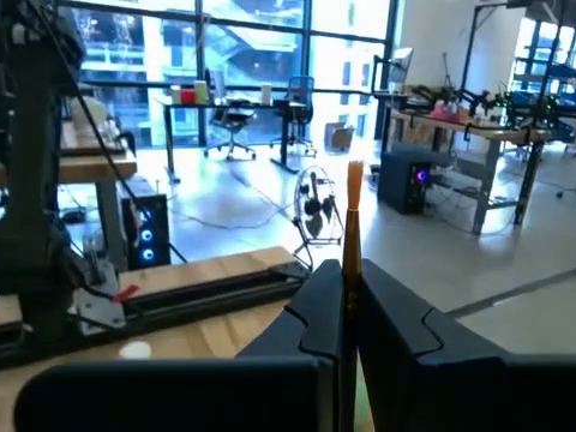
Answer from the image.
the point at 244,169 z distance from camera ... 4.5 m.
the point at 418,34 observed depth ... 4.2 m.
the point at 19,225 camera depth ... 0.4 m.
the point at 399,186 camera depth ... 3.4 m.
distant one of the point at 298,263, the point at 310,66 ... The point at 310,66.
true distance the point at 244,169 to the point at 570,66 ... 4.0 m.
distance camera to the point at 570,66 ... 4.3 m.
